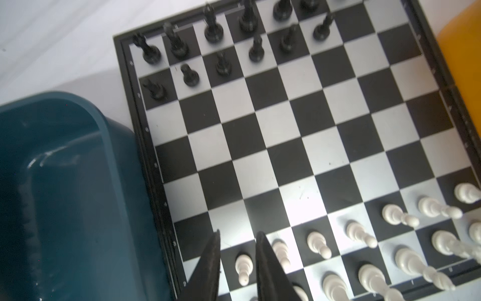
Would telling the robot to swing its gripper rightward in the camera frame send it toward it or away from it, with respect to the white pawn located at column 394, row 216?
toward it

As the wrist camera sees it, which direction, right or left, takes the gripper away from contact with the white pawn?
left

Would you be wrong to say the board located at column 331, row 131 is in neither the centre nor the right of the picture?
yes

